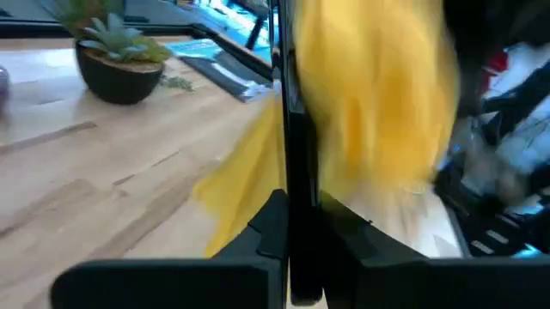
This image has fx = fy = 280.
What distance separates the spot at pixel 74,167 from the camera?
Its depth is about 0.278m.
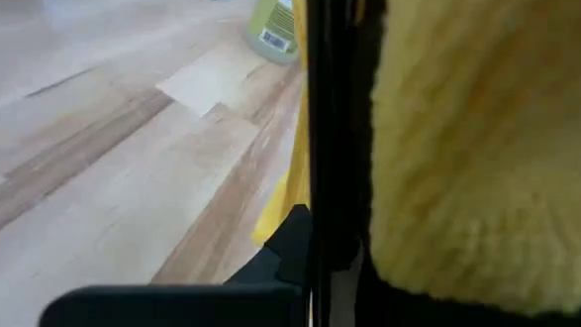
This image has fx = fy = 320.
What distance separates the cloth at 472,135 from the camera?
Its depth is about 0.053m.
